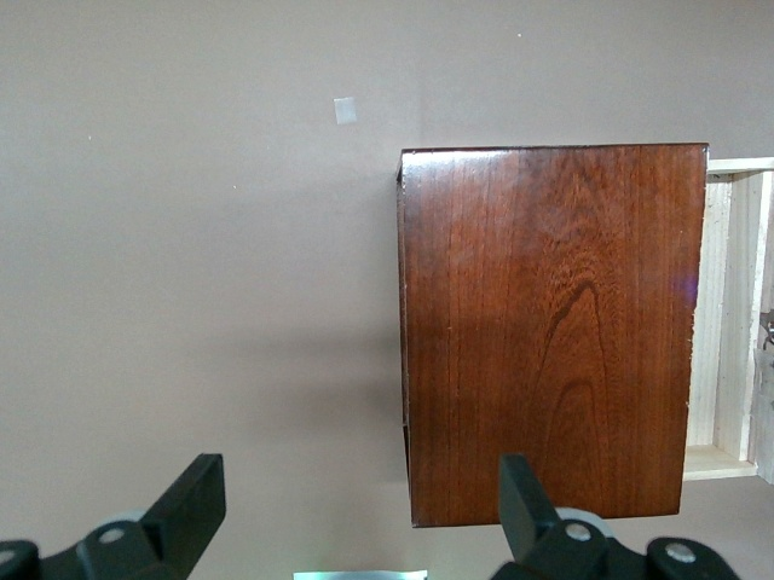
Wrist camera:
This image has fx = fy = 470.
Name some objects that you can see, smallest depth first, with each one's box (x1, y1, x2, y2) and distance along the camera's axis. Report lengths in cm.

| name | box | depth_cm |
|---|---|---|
| brown wooden cabinet | [398, 144, 706, 526] | 40.5 |
| white paper piece | [334, 97, 357, 124] | 57.2 |

